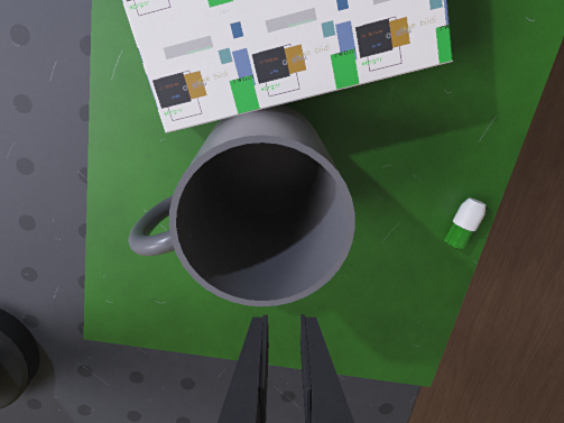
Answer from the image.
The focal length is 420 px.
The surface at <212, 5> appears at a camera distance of two hundred two millimetres.
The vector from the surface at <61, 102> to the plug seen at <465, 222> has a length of two hundred seventy-seven millimetres.
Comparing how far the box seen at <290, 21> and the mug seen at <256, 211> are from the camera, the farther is the mug.
